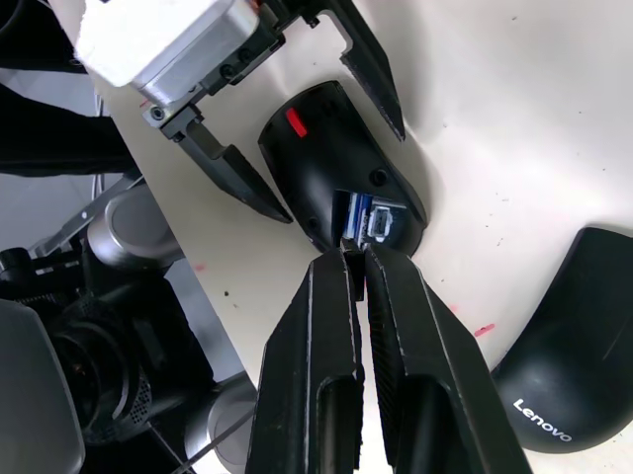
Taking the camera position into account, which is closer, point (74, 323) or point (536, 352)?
point (536, 352)

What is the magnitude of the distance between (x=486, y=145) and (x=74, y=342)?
0.33 m

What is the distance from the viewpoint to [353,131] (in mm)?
190

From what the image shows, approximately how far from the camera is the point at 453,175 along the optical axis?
7.79 inches

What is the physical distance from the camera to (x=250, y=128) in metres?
0.23

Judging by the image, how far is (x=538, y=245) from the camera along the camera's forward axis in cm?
18.6

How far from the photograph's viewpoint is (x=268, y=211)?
214 mm

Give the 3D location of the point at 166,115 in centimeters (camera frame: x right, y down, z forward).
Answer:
(-6.6, -5.3, 17.1)

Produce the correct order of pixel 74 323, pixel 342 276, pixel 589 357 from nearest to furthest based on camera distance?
pixel 342 276
pixel 589 357
pixel 74 323

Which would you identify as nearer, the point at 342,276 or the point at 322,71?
the point at 342,276

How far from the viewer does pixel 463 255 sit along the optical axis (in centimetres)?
19.7

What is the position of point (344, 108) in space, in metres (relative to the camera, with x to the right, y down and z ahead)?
(0.015, -0.063, 0.195)

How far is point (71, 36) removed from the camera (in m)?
0.28

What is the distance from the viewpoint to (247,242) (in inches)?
9.25

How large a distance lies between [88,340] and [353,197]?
269 millimetres

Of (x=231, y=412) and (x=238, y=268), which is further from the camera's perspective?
(x=231, y=412)

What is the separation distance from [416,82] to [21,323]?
0.951 feet

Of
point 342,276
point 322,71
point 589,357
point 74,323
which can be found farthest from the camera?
point 74,323

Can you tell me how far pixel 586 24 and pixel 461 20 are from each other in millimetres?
55

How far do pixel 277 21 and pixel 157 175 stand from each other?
13.6 cm

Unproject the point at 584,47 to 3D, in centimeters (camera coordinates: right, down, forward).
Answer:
(12.5, -8.7, 17.8)

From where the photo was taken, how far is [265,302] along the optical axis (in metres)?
0.23

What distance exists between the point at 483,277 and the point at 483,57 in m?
0.11
